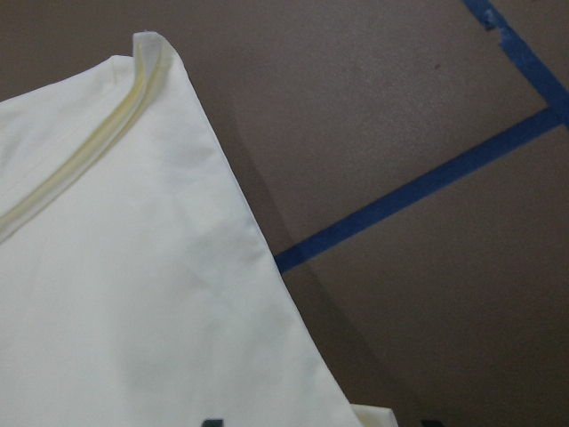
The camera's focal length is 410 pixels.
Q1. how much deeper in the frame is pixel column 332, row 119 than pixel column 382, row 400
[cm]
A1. My estimate is 4.2 cm.

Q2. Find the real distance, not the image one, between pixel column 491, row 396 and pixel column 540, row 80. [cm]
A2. Best guess: 14.5 cm.

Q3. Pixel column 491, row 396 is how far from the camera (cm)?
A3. Approximately 16.9 cm.

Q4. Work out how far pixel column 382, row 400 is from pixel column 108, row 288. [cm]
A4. They're about 16.3 cm apart.

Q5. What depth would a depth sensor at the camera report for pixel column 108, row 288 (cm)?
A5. Looks like 24.1 cm.

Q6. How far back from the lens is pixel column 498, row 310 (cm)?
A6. Maybe 17.6 cm.

